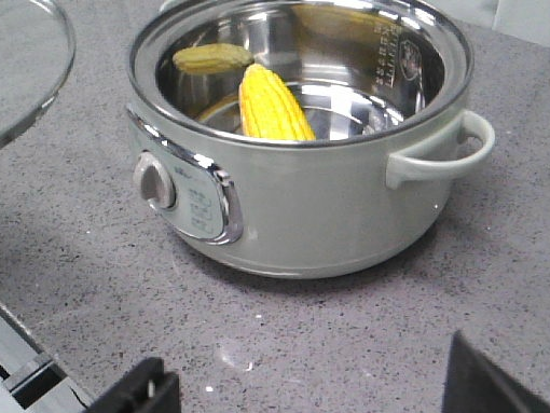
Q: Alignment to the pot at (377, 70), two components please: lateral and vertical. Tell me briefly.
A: 6.2 cm right and 5.2 cm up, then it's aligned.
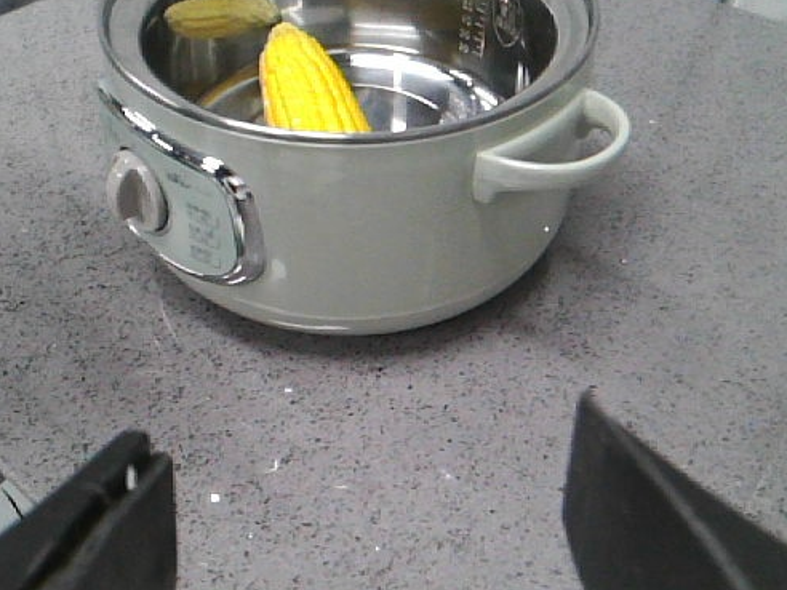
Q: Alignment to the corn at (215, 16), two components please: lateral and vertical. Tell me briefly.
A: 8.2 cm left and 4.6 cm up, then it's aligned.
